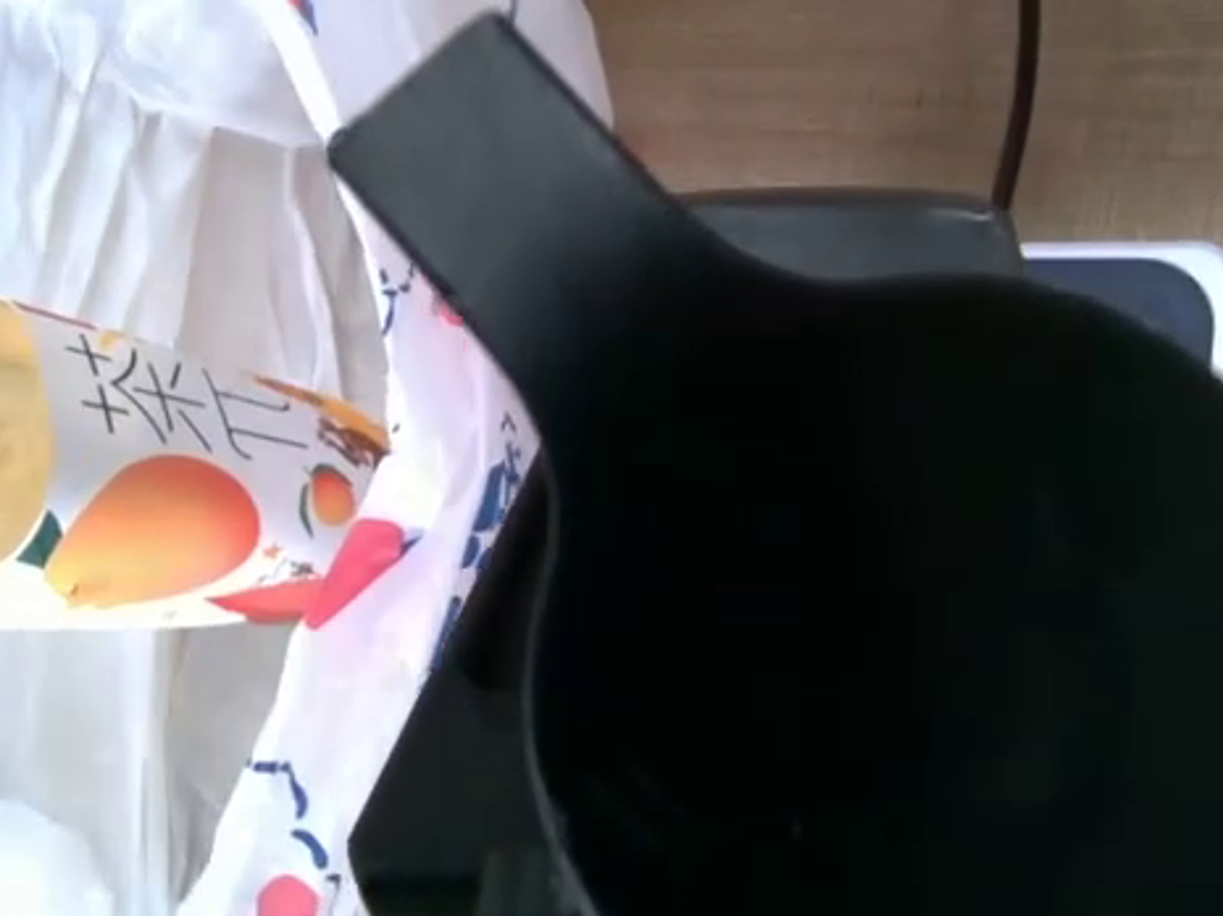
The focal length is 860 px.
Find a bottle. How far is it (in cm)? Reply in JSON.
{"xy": [90, 485], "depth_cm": 16.8}
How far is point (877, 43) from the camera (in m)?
0.22
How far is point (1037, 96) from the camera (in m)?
0.20
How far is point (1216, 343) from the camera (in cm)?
17.3
